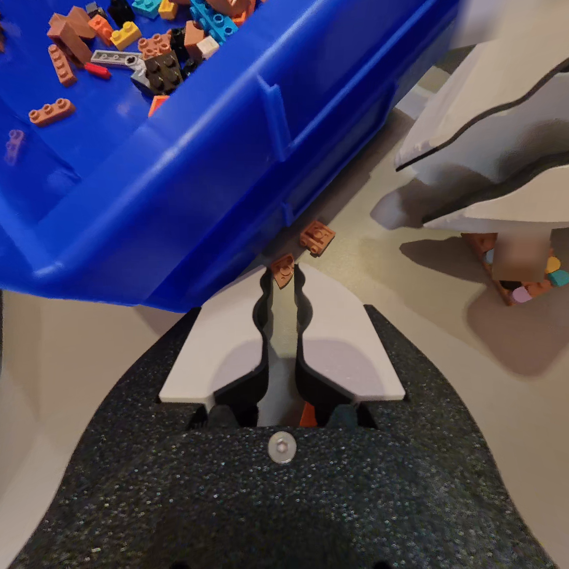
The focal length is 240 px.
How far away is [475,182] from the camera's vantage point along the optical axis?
14.7cm

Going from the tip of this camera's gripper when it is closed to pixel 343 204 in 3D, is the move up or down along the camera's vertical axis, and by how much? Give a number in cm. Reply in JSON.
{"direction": "up", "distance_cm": 4.2}

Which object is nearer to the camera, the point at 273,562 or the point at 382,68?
the point at 273,562

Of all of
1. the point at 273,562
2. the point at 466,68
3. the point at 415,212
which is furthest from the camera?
the point at 415,212

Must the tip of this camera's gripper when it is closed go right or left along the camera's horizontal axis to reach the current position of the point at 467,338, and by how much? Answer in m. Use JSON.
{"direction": "right", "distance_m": 0.102}

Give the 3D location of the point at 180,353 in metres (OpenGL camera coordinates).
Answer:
(-0.033, -0.022, -0.075)

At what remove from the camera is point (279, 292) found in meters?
0.15

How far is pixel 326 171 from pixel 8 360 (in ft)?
0.74

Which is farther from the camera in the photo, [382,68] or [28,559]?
[382,68]

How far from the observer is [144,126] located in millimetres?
53

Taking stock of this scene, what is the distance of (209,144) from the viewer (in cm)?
5.4

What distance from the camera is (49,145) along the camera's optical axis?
0.413 feet

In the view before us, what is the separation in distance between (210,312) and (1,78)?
0.21 metres

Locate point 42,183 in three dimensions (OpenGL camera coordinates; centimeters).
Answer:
(-7.7, 3.2, -7.6)

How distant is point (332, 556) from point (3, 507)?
0.700 ft

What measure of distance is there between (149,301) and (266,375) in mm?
47

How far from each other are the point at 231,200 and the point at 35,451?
0.19 metres

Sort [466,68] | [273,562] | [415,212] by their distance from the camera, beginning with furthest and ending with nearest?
[415,212] → [466,68] → [273,562]

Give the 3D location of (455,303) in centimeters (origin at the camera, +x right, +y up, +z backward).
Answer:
(9.8, -1.1, -13.6)

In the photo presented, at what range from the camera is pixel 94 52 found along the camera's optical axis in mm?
140

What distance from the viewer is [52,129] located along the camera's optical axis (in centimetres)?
12.9

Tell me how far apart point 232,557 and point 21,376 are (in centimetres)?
19.5

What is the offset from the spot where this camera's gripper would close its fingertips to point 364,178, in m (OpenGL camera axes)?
(0.053, 0.059, -0.011)

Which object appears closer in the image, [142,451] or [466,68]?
[142,451]

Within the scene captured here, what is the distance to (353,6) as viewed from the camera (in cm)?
5.8

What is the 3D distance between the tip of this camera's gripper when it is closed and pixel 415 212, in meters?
0.09

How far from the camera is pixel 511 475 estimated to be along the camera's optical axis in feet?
0.39
